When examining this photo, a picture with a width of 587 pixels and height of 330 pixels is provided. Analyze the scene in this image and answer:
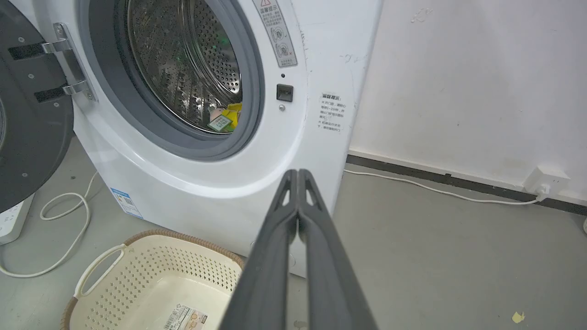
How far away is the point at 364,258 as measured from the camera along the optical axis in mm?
622

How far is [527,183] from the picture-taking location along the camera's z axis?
74.1cm

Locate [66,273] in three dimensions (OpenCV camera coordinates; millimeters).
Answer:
(-593, 294, 561)

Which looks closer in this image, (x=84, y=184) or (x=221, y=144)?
(x=221, y=144)

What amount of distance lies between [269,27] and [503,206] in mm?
972

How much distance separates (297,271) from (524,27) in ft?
2.779

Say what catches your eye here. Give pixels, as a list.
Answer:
- power strip (13, 217)

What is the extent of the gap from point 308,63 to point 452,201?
0.801 meters

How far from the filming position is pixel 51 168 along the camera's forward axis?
0.427m

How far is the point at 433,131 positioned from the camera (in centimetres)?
75.6

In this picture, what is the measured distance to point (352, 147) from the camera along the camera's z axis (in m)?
0.894

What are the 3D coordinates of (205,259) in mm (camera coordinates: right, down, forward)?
(-188, 212, 485)

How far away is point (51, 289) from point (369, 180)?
0.996m

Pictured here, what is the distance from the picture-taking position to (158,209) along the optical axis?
579 mm

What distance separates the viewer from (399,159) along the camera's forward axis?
854mm

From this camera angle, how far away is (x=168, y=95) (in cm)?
51.3

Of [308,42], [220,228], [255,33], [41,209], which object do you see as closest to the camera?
[308,42]

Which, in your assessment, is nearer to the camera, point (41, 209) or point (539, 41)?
point (539, 41)
